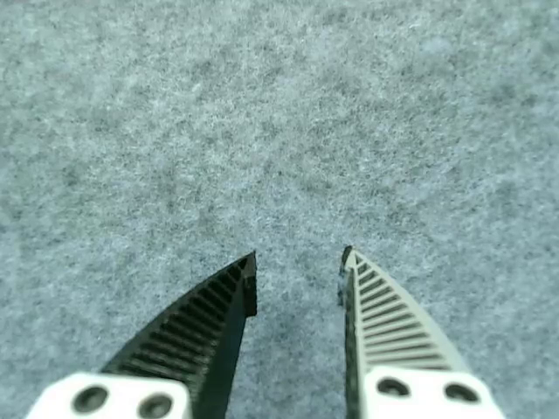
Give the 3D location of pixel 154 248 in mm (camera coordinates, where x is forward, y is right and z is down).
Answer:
(137, -43, 14)

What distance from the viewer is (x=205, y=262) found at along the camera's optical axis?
0.447 ft

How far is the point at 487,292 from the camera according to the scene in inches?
5.22

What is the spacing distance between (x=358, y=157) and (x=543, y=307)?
0.260ft

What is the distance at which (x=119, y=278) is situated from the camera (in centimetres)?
13.7

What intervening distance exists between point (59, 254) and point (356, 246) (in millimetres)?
103

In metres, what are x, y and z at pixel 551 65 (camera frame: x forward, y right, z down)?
(0.136, 0.094, -0.050)

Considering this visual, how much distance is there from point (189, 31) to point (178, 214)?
0.215 ft

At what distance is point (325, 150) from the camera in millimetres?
137

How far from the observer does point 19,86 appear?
143mm

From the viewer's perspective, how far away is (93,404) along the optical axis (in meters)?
0.069

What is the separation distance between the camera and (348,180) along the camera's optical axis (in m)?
0.136

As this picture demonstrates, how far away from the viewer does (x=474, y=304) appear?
0.132 metres

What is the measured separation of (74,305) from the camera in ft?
0.447

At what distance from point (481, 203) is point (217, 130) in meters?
0.094

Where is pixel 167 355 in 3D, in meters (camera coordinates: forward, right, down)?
(0.083, -0.024, 0.031)

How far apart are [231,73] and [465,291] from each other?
11.0 cm

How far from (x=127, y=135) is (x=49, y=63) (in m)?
0.040
